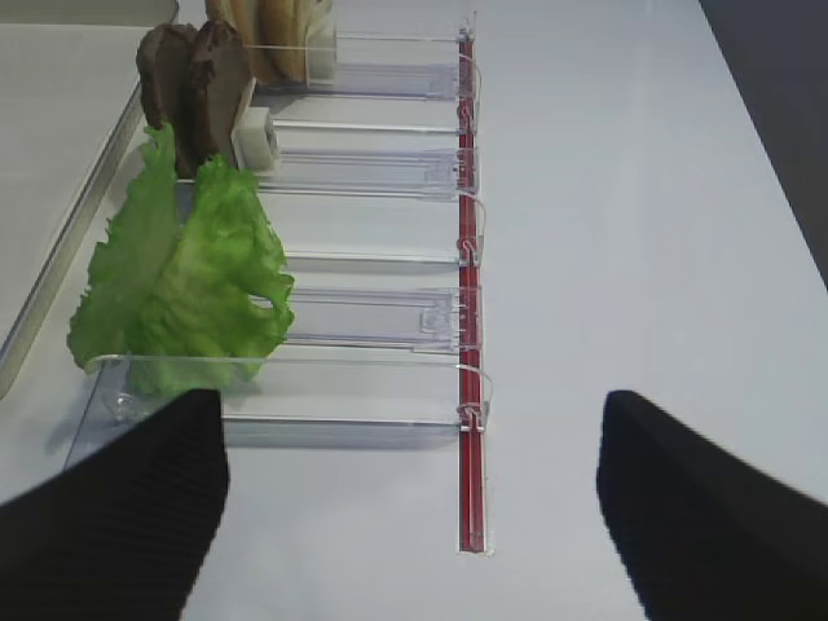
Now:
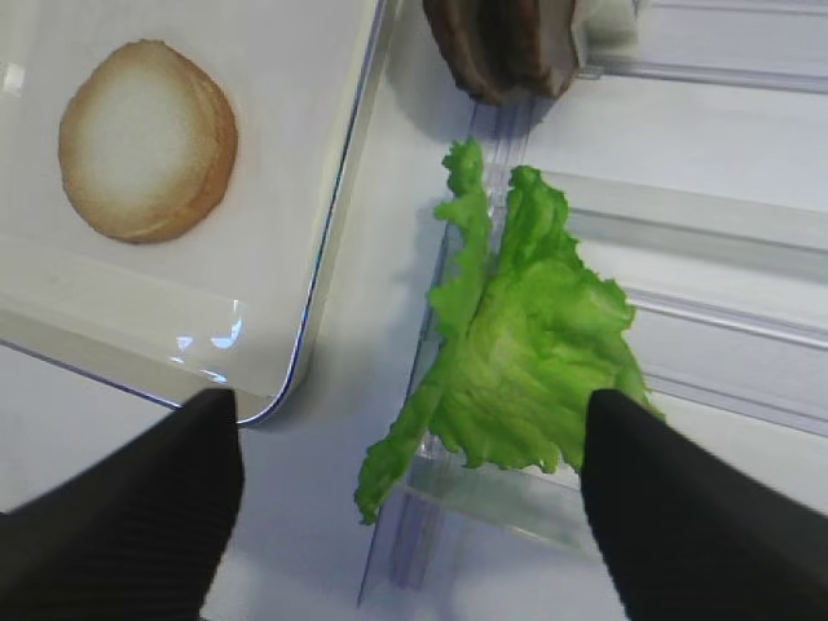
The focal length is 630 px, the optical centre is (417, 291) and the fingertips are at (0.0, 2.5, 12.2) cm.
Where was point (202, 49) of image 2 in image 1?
out of view
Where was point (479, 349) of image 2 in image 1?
[170, 267]
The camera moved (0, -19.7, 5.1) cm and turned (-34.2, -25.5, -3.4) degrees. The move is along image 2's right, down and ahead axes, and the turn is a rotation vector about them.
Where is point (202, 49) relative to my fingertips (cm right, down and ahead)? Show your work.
Same point in image 1: out of view, so can't triangulate
Depth by eye ≈ 30.9 cm
Right of the camera ≈ -10.5 cm
Down from the camera ≈ -11.7 cm
Offset = (right, down, depth) - fingertips = (-10.5, -11.7, 30.9) - (0.0, 2.5, 12.2) = (-10.5, -14.2, 18.7) cm
Is that point where the fingertips would close? no
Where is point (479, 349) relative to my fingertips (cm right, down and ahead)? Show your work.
Same point in image 1: (170, 267)
Lens distortion: small
Without the rotation = (170, 267) rotated by (34.2, 25.5, 3.4) degrees = (464, -169)
Shift in y = -169 - 349 = -518 px
Pixels from centre = -169 - 291 = -460 px
Depth = (focal length * move down - pixels from centre * move ahead) / shift = (630 * (-19.7) - (-460) * 5.1) / (-518) = (-12411 - (-2346)) / (-518) = -10065 / (-518) = 19.4 cm
Right of the camera = (x - centre x) * depth / focal length = (479 - 417) * 19.4 / 630 = 1.9 cm
Down from the camera = (y - centre y) * depth / focal length = (349 - 291) * 19.4 / 630 = 1.8 cm
Offset = (right, down, depth) - fingertips = (1.9, 1.8, 19.4) - (0.0, 2.5, 12.2) = (1.9, -0.7, 7.2) cm
Is that point where the fingertips would close? no
